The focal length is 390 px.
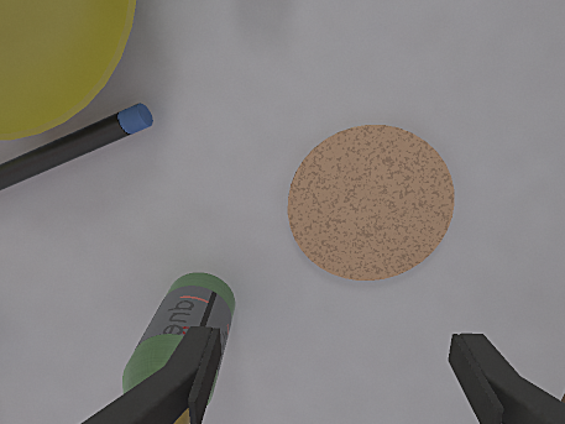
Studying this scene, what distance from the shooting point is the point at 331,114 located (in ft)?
0.650

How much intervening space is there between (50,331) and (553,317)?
318mm

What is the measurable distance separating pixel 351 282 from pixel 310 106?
0.106 meters

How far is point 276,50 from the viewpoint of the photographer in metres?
0.188

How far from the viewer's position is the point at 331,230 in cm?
21.8

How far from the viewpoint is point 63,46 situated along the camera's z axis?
0.186 metres

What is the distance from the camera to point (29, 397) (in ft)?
0.910

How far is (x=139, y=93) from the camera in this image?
7.80 inches

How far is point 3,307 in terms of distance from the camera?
250 mm

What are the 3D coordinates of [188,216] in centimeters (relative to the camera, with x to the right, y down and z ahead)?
(-5.4, 0.3, 22.2)

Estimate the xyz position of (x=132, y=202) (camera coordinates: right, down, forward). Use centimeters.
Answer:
(-8.5, -0.6, 22.0)

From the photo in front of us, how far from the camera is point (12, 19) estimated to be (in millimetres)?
184

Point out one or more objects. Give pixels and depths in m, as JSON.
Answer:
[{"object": "bottle", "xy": [162, 336], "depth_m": 0.181}, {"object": "bowl", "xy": [8, 14], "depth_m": 0.183}, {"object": "marker", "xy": [55, 153], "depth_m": 0.199}, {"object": "coaster", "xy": [370, 203], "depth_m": 0.211}]
